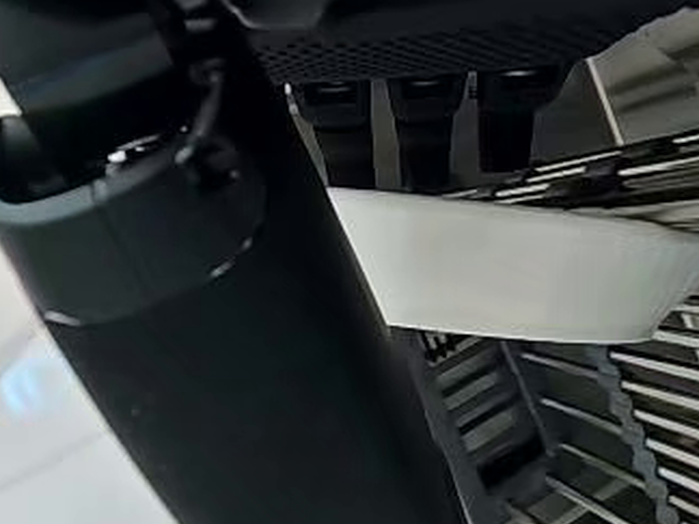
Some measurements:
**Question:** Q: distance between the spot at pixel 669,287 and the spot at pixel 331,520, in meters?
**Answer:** About 0.106 m

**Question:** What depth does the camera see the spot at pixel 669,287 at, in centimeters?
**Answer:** About 14.0 cm

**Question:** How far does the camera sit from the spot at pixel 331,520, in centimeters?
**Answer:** About 6.4 cm

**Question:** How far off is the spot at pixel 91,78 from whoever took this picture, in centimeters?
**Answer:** About 5.2 cm

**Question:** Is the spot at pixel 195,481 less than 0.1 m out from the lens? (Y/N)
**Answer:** Y

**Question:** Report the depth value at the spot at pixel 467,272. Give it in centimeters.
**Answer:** About 13.8 cm

